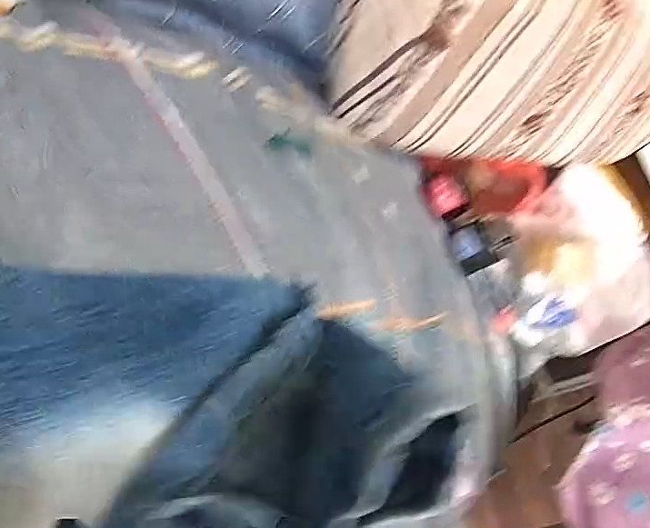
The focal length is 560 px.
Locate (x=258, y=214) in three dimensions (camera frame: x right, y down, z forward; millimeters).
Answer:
(-40, -31, 345)

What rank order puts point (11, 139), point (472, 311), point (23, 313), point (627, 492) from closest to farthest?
point (23, 313) → point (11, 139) → point (627, 492) → point (472, 311)

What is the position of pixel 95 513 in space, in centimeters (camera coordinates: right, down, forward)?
(-7.3, 8.0, 15.6)

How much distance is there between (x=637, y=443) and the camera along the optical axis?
0.472 meters

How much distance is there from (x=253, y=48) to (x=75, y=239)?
1.097 feet

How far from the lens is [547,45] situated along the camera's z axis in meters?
0.515

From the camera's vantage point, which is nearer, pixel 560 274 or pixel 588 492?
pixel 588 492

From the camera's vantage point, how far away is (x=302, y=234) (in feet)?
1.243

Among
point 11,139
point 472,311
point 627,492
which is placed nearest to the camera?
point 11,139

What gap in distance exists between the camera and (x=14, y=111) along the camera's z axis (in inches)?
8.88

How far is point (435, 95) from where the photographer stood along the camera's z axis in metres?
0.538

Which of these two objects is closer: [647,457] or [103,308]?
[103,308]

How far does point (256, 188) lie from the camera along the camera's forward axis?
358 mm

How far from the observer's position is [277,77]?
50.4cm

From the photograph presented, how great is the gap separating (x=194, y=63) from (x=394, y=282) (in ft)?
0.784

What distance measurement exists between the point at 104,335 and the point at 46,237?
0.060 metres

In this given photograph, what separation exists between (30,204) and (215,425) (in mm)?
118

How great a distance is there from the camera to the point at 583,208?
0.751 meters

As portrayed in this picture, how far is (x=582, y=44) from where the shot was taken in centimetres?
53.5

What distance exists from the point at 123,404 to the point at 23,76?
0.595 ft

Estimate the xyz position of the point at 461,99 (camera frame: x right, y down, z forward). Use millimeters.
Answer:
(145, -171, 551)

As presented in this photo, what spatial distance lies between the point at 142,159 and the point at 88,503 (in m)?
0.184

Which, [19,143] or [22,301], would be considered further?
[19,143]
